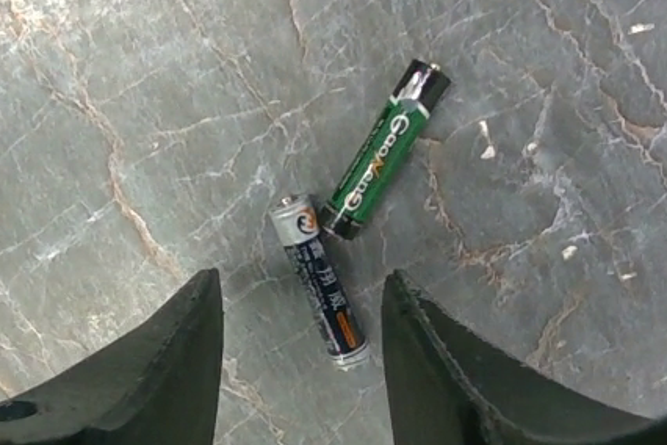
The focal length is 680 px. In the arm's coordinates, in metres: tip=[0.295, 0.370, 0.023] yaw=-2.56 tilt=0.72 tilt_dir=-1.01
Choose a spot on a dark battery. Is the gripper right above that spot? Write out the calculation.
Dark battery: pixel (323, 279)
Where the gripper would land: (302, 275)
Gap right in the picture ~ 0.005 m
Gap up in the picture ~ -0.001 m
Picture right, in the arm's axes = (cos(yaw), sin(yaw)) = (cos(-2.56), sin(-2.56)) = (-0.836, -0.549)
Picture up, in the arm's axes = (-sin(yaw), cos(yaw)) = (0.549, -0.836)
Move = gap right * picture right + gap up * picture up = 0.005 * (-0.836, -0.549) + (-0.001) * (0.549, -0.836) = (-0.005, -0.002) m
Target = tip + move = (0.295, 0.370) + (-0.005, -0.002) = (0.290, 0.368) m
Distance to move = sqrt((-0.005)**2 + (-0.002)**2) = 0.005 m
Lined up (within 0.02 m)? 0.005 < 0.02, so yes
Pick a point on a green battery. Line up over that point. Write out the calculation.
Green battery: pixel (382, 149)
Where the gripper would land: (302, 275)
Gap right in the picture ~ 0.018 m
Gap up in the picture ~ 0.029 m
Picture right, in the arm's axes = (cos(yaw), sin(yaw)) = (cos(-2.56), sin(-2.56)) = (-0.836, -0.549)
Picture up, in the arm's axes = (-sin(yaw), cos(yaw)) = (0.549, -0.836)
Move = gap right * picture right + gap up * picture up = 0.018 * (-0.836, -0.549) + 0.029 * (0.549, -0.836) = (0.001, -0.034) m
Target = tip + move = (0.295, 0.370) + (0.001, -0.034) = (0.296, 0.336) m
Distance to move = sqrt(0.001**2 + (-0.034)**2) = 0.034 m
Lined up before moving (within 0.02 m)? 0.034 >= 0.02, so no
